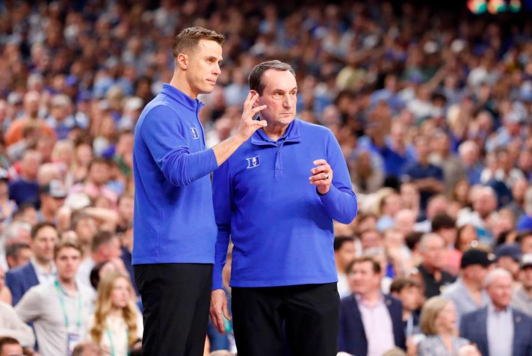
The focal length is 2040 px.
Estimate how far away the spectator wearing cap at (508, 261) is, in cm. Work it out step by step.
Edge pixels: (514, 243), (514, 278)
Physical span ≈ 32.3 cm
Span in pixels = 278 - 243 = 35 px
Depth = focal length * physical span / span in pixels = 2040 * 32.3 / 35 = 1882.6 cm
